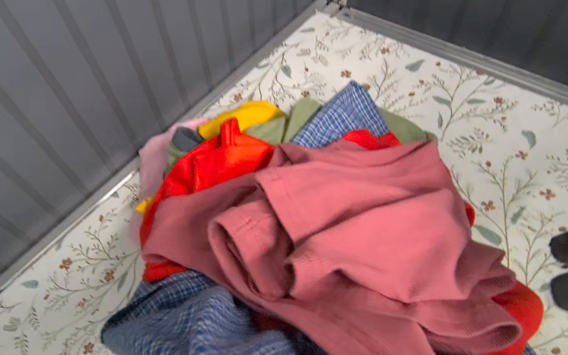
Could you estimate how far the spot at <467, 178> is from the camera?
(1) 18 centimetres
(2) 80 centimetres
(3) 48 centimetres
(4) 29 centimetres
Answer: (3) 48 centimetres
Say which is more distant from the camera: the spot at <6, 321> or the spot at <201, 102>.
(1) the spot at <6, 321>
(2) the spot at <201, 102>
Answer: (2) the spot at <201, 102>
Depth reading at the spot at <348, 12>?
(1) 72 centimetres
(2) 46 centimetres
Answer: (1) 72 centimetres
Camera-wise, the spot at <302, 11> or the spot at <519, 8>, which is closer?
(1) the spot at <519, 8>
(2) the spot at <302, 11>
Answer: (1) the spot at <519, 8>
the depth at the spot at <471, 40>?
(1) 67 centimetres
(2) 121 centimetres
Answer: (1) 67 centimetres
